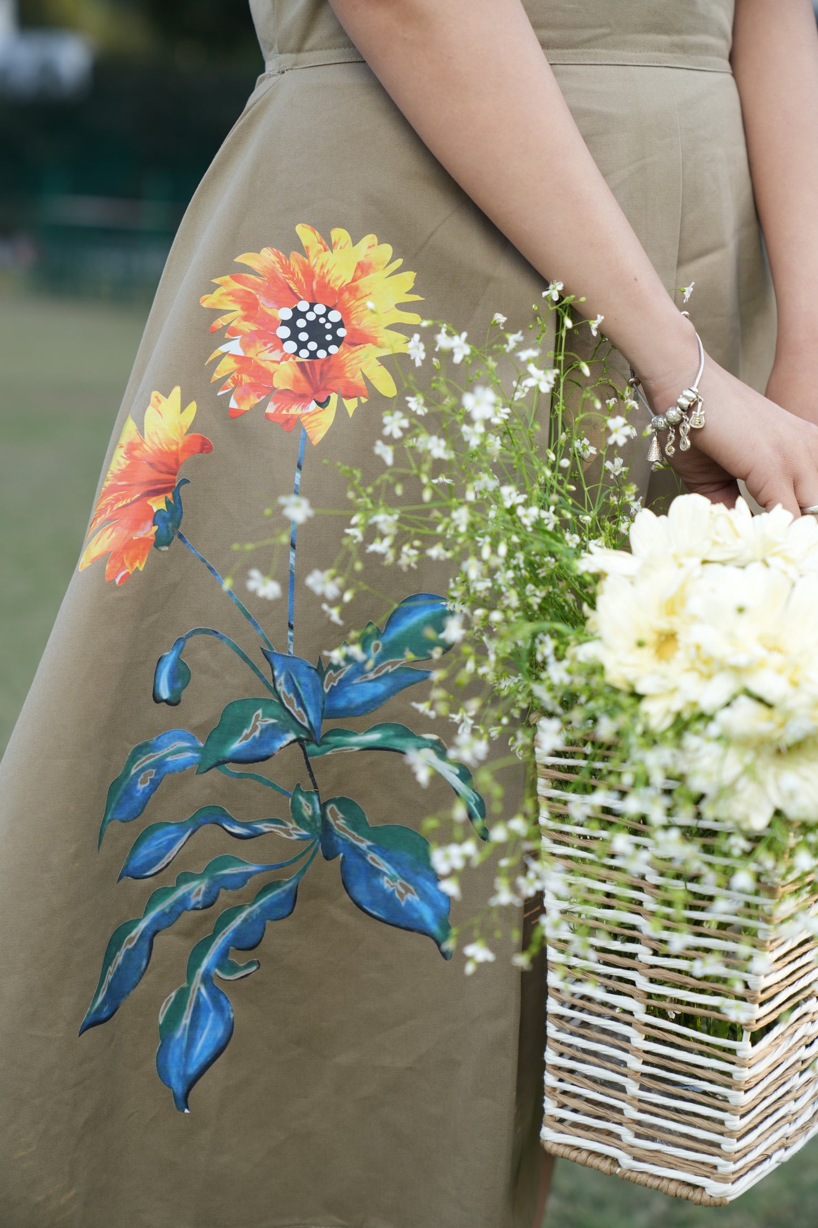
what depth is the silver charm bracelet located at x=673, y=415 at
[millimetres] 955
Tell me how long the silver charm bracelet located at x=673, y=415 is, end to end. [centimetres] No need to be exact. 8
